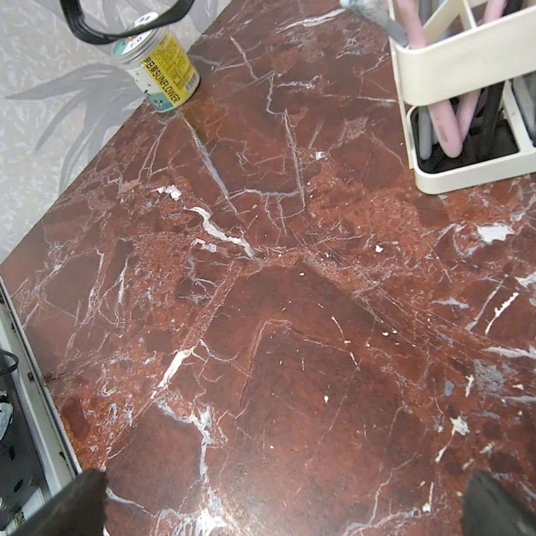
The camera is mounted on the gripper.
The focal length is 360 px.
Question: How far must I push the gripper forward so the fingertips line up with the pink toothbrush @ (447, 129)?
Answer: 8.1 inches forward.

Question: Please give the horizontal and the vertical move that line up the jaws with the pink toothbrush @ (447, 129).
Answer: Shift 4.5 inches right and 2.5 inches up.

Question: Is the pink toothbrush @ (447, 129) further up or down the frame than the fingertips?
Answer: The pink toothbrush @ (447, 129) is further up in the frame.

